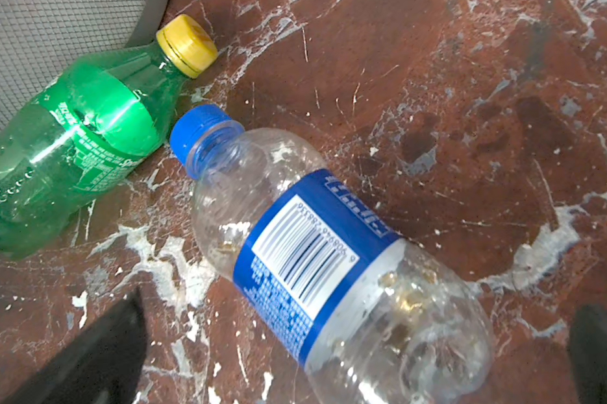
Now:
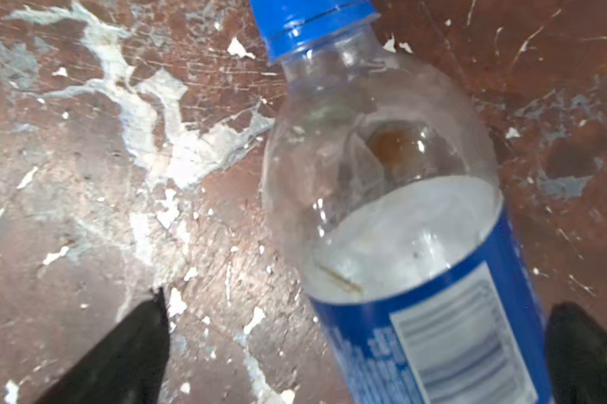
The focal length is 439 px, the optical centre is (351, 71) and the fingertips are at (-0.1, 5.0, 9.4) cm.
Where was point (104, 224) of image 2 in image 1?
[158, 361]
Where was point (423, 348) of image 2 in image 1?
[273, 257]
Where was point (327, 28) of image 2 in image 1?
[200, 136]
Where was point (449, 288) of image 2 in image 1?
[276, 216]
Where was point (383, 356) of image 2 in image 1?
[261, 279]
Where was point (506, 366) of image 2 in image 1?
[326, 245]
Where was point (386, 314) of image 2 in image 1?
[250, 249]
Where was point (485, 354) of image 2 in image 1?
[310, 243]
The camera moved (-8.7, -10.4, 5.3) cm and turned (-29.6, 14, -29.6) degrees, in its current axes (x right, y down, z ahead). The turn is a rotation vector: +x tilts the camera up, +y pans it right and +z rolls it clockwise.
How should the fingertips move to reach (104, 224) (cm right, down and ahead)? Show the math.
Match in image 1: (158, 361)
Lens distortion: small
Corrected for the turn = (158, 361) rotated by (29.6, -14, 29.6) degrees = (-21, -26)
Disparity in y = -26 - 224 = -250 px
Pixels from centre = -26 - 71 = -97 px
Depth = (focal length × move down - pixels from centre × move ahead) / disparity = (439 × (-10.4) - (-97) × 5.3) / (-250) = (-4565.6 - (-514.1)) / (-250) = -4051.5 / (-250) = 16.2 cm
Right of the camera ≈ -9.1 cm
Down from the camera ≈ 5.3 cm
From the fingertips = (right, down, depth) - fingertips = (-9.1, 5.3, 16.2) - (-0.1, 5.0, 9.4) = (-9.0, 0.3, 6.8) cm
Would the fingertips close on that exact spot? no
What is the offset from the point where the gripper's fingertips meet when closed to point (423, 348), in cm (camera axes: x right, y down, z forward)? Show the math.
Match in image 1: (273, 257)
Lens distortion: small
Corrected for the turn = (273, 257) rotated by (29.6, -14, 29.6) degrees = (136, -59)
Disparity in y = -59 - 348 = -407 px
Pixels from centre = -59 - 71 = -130 px
Depth = (focal length × move down - pixels from centre × move ahead) / disparity = (439 × (-10.4) - (-130) × 5.3) / (-407) = (-4565.6 - (-689)) / (-407) = -3876.6 / (-407) = 9.5 cm
Right of the camera ≈ 1.6 cm
Down from the camera ≈ 5.6 cm
From the fingertips = (right, down, depth) - fingertips = (1.6, 5.6, 9.5) - (-0.1, 5.0, 9.4) = (1.7, 0.6, 0.1) cm
Would the fingertips close on that exact spot? yes
